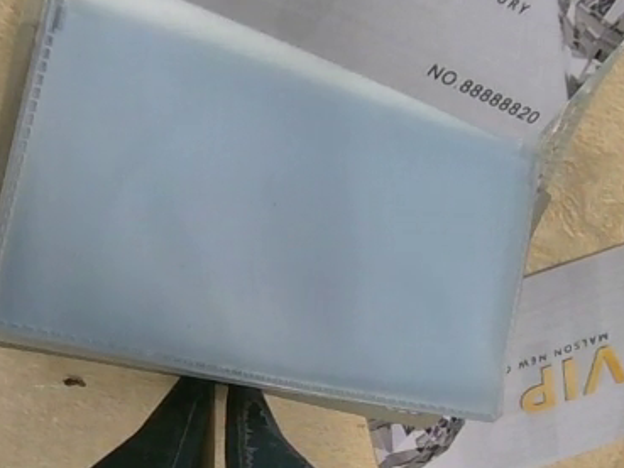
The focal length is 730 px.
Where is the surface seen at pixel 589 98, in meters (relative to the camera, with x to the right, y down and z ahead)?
(0.054, -0.026, 0.148)

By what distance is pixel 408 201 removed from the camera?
5.31 inches

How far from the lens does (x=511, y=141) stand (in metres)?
0.14

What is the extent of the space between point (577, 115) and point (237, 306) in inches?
3.05

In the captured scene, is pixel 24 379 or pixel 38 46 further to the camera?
pixel 24 379

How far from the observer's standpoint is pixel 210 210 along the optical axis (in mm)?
125

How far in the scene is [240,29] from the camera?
121 millimetres

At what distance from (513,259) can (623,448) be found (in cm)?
7.7

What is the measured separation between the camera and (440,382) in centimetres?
14.4

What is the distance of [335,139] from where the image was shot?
12.9 cm

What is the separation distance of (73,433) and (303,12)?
0.10 metres

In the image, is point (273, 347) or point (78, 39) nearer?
point (78, 39)

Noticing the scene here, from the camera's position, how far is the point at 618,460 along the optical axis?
18.8cm

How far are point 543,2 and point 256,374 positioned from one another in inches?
3.18

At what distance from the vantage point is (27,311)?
11.9 cm

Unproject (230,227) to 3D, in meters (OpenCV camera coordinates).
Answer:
(-0.014, -0.001, 0.126)

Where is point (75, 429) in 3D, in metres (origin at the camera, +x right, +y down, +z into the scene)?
(-0.049, 0.041, 0.146)

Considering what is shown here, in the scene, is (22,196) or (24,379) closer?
(22,196)

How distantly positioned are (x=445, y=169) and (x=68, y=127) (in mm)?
67

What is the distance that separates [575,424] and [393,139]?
0.304ft

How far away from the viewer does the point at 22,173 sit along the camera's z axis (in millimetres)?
114
